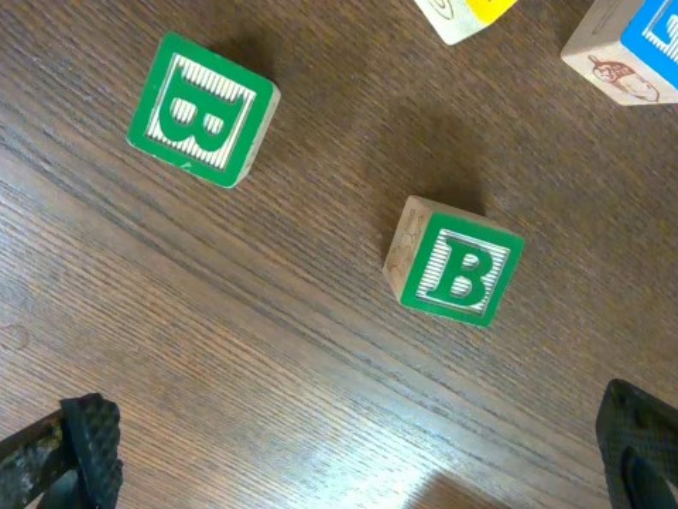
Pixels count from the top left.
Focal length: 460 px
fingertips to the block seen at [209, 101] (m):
0.083
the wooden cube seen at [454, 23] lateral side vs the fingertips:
right
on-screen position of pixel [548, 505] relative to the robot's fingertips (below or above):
below
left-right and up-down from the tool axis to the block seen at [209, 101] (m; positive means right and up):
[-0.034, 0.056]
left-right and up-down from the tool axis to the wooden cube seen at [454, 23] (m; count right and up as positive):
[0.032, 0.074]
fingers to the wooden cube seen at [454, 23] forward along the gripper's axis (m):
0.076
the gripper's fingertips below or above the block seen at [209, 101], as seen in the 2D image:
below
